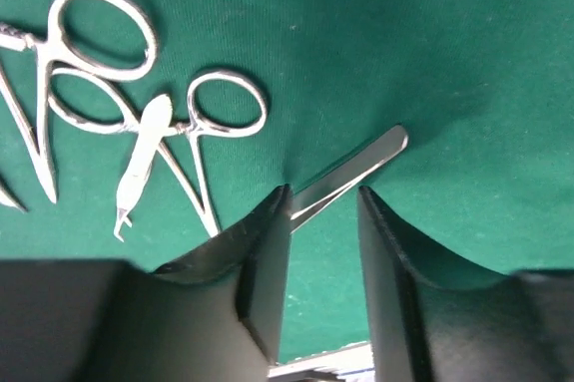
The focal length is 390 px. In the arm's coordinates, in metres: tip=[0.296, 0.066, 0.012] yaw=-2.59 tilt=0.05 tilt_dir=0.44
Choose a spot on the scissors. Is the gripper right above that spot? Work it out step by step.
Scissors: pixel (54, 48)
Spot straight below the gripper: (324, 187)
Offset right in the picture: about -0.068 m
Offset up in the picture: about 0.067 m
Picture right, in the arm's axes = (cos(yaw), sin(yaw)) = (cos(-2.59), sin(-2.59)) = (-0.852, -0.524)
Picture up, in the arm's axes = (-sin(yaw), cos(yaw)) = (0.524, -0.852)
Move = offset right * picture right + offset up * picture up = -0.068 * (-0.852, -0.524) + 0.067 * (0.524, -0.852) = (0.093, -0.021) m
Goal = tip + move = (0.296, 0.066) + (0.093, -0.021) = (0.389, 0.045) m
Length of the move = sqrt(0.093^2 + (-0.021)^2) = 0.095 m
Lined up (within 0.02 m)? 0.095 >= 0.02, so no
